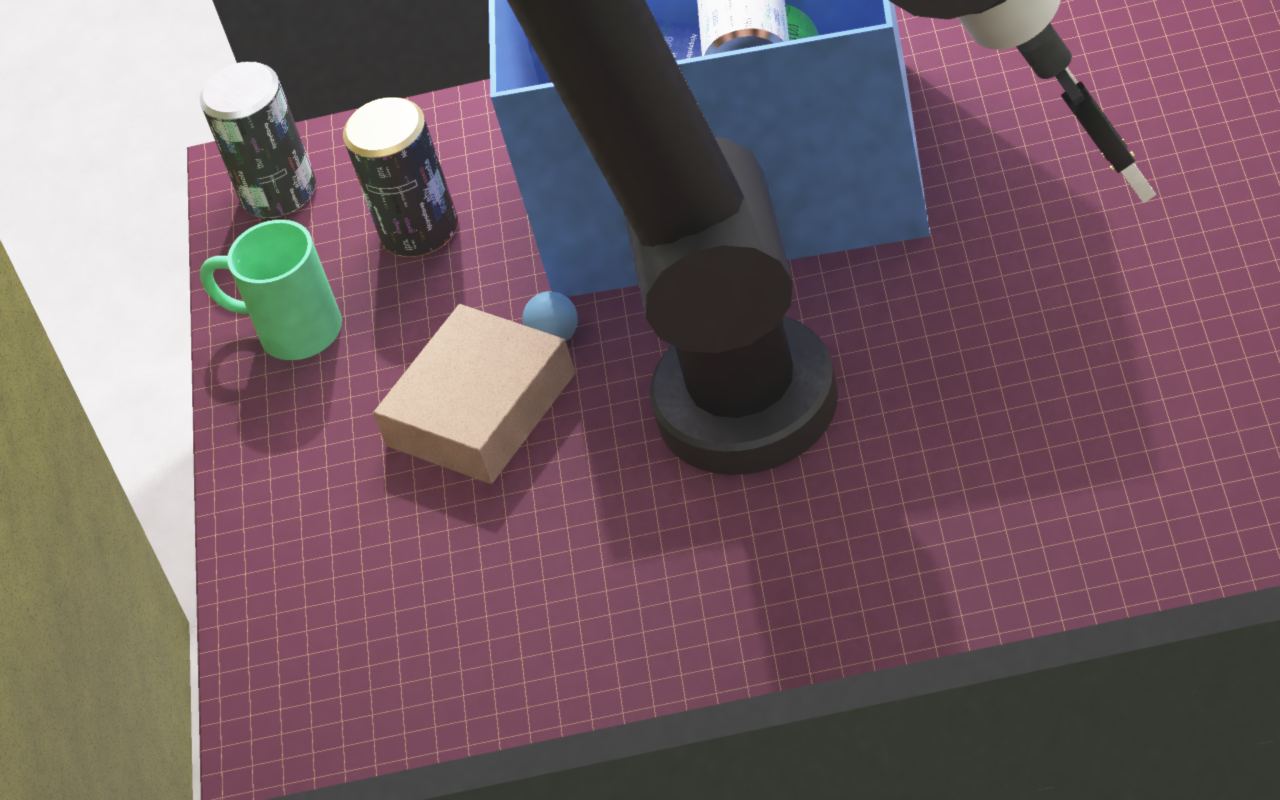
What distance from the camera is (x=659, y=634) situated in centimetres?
224.0

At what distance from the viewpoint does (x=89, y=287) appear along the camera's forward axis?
352.3 cm

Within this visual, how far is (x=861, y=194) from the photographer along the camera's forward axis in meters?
2.411

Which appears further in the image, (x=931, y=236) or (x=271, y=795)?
(x=931, y=236)

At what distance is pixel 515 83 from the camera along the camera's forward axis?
2.434 m

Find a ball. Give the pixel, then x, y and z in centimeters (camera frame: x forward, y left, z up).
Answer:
(551, 314), at (241.7, 6.8, 6.6)

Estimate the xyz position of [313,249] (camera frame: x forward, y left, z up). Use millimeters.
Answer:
(2449, 254, 117)

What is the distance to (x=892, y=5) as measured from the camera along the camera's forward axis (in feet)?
7.993

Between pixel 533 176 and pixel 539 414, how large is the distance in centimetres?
18.1

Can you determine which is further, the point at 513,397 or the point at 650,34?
the point at 513,397

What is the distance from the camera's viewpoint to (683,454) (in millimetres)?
2330

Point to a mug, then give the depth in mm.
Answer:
(279, 289), 2434 mm

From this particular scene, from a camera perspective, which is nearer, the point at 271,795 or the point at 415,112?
the point at 271,795

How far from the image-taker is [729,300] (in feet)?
7.216

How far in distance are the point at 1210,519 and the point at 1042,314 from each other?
23.8 centimetres

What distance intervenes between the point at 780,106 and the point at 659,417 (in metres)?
0.248

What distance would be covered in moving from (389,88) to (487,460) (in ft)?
2.864

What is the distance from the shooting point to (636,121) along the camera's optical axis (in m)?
2.088

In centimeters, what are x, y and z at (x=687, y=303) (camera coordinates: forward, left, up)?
(219.5, -3.3, 6.7)
